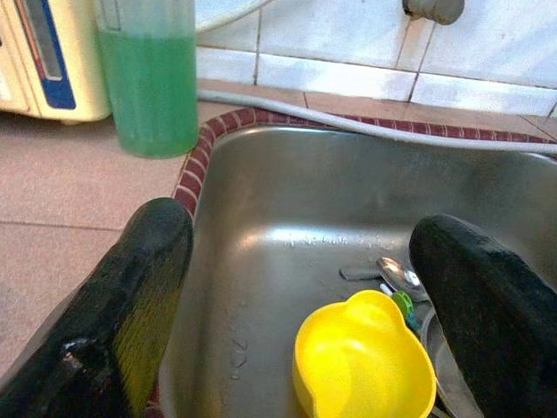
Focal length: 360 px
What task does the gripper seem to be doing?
It seems to be reaching into a sink to pick up or handle the dishes there.
Checking: how far is pixel (313,109) from my camera right now? A rough figure will do.
37cm.
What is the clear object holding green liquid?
It is a clear container, such as a bottle, partly filled with green liquid.
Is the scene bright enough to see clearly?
Yes, the scene is well lit and the main objects are easy to see.
From this vantage point, how far off is pixel (239,45)? A rough figure will do.
38cm.
Given the yellow cup at (361,367) and pixel (312,273), return the one farther from the camera.
Pixel (312,273).
